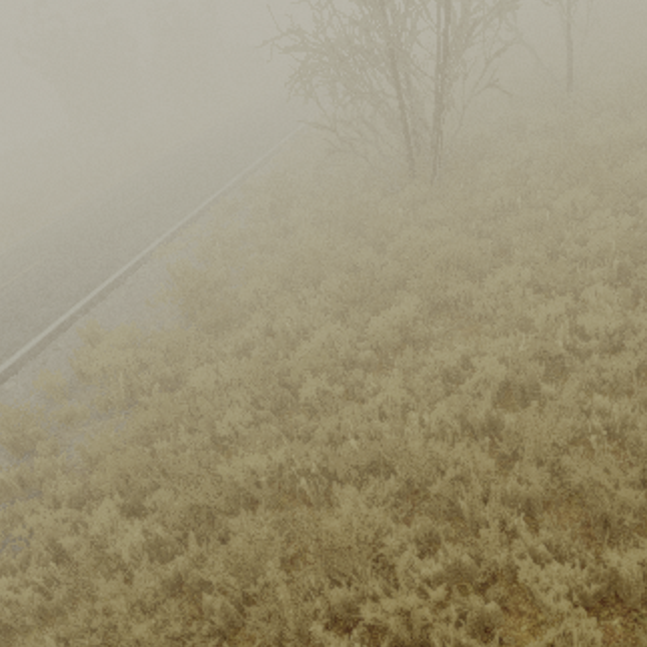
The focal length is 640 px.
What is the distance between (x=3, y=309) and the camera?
45.9 feet

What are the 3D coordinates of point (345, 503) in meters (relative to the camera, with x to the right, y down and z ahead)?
(0.19, 1.54, 5.27)

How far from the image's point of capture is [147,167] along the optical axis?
2741 cm

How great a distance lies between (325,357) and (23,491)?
3907 mm

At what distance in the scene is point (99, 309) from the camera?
12933mm

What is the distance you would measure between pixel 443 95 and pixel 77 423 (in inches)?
332

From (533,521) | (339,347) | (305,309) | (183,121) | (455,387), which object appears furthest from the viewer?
(183,121)

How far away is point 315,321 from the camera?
9183 mm

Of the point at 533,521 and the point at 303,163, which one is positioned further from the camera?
the point at 303,163

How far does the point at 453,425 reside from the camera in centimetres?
614

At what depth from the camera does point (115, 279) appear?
46.2 feet

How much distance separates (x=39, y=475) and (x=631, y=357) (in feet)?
21.4

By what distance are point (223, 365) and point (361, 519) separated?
4.20 meters

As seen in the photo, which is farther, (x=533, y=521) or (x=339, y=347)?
(x=339, y=347)

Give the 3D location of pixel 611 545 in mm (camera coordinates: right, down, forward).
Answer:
(2195, 1699, 4701)

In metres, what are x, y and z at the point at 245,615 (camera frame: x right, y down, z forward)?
(-0.65, 2.44, 4.98)

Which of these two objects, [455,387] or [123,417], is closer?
[455,387]

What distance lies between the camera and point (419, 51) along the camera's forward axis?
34845 millimetres

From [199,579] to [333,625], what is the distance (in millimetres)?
1312

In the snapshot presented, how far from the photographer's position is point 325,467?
618 cm

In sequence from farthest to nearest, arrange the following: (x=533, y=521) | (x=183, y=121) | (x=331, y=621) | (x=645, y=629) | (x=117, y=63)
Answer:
(x=117, y=63), (x=183, y=121), (x=533, y=521), (x=331, y=621), (x=645, y=629)
